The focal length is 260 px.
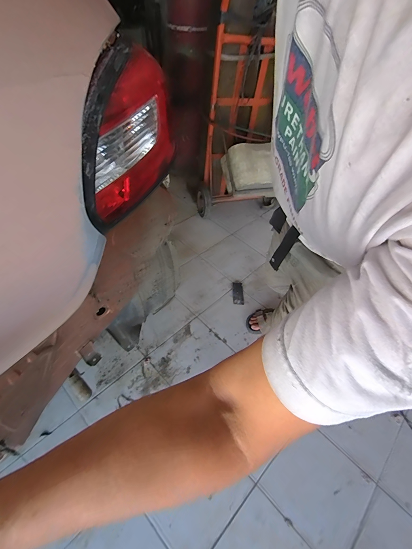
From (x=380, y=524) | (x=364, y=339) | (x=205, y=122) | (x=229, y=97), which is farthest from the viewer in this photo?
(x=205, y=122)

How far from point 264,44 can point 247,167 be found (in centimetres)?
59.8

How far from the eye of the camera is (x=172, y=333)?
3.955 feet

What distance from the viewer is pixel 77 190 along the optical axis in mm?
323

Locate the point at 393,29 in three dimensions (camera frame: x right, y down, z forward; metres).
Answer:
(0.104, -0.135, 0.146)

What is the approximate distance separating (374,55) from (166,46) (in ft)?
5.931

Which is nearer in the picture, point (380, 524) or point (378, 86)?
point (378, 86)

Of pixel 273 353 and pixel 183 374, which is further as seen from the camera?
pixel 183 374

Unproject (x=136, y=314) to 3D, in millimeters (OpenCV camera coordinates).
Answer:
(-232, 136, 879)

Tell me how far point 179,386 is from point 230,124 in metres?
1.575

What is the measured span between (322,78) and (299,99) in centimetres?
5.9

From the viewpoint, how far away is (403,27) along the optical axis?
0.142 m

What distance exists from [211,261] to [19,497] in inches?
54.23

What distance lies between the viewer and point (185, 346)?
1.169 metres

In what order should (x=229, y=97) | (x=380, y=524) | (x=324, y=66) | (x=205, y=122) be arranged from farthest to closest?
1. (x=205, y=122)
2. (x=229, y=97)
3. (x=380, y=524)
4. (x=324, y=66)

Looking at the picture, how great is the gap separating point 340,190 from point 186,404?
0.216 meters

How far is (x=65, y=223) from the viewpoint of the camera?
1.061 feet

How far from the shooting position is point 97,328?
75.3 centimetres

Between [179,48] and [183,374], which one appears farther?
[179,48]

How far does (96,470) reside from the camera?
0.197m

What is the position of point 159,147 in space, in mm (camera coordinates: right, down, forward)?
(-91, -251, 524)

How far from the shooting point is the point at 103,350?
1117mm

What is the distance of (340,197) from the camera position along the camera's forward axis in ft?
0.676
